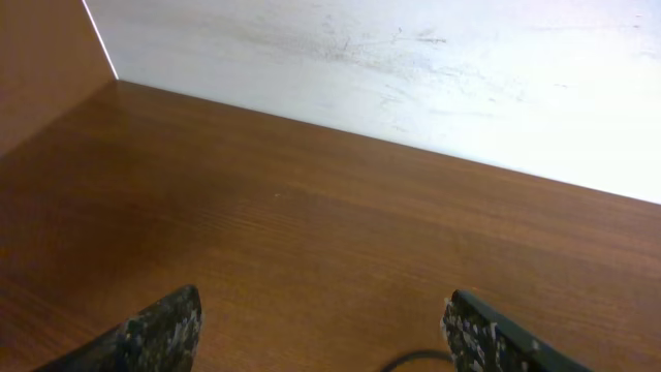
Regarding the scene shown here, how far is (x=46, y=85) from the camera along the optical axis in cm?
48.2

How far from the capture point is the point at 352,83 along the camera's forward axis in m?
0.499

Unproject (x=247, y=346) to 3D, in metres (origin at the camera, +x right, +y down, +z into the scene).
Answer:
(-0.080, 0.153, 0.319)

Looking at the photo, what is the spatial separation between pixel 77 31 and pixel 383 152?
0.504 metres

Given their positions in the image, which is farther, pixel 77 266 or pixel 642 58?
pixel 642 58

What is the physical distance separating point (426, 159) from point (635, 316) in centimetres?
31.5

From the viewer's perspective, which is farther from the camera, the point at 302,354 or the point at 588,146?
the point at 588,146

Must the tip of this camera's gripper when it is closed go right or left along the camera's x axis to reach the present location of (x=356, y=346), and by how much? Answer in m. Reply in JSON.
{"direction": "right", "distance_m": 0.026}

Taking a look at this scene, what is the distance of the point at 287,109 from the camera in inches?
21.98

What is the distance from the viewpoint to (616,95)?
422 millimetres

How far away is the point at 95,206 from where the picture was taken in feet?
1.362

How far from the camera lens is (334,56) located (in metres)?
0.475

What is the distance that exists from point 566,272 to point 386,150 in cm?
29.2

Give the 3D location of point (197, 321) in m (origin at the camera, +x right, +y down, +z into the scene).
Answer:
(-0.038, 0.039, 0.096)

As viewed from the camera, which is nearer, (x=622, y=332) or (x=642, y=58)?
(x=622, y=332)

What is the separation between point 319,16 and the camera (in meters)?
0.441

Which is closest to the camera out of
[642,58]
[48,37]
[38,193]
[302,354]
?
[302,354]

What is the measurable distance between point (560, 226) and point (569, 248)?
0.036 metres

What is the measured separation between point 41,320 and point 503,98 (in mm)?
590

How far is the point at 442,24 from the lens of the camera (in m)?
0.414

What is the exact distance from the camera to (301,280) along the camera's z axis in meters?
0.372

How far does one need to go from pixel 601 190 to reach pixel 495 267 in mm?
269

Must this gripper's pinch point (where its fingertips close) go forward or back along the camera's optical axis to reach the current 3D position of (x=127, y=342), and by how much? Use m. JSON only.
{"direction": "back", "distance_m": 0.032}

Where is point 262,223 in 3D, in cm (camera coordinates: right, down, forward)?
(-8.6, 4.6, 42.1)

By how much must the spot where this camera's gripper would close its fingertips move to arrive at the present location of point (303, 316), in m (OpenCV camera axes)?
(-0.028, 0.100, 0.249)

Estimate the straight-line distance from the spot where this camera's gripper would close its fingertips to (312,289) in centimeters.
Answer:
28.3

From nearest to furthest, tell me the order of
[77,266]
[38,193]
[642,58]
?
[77,266]
[642,58]
[38,193]
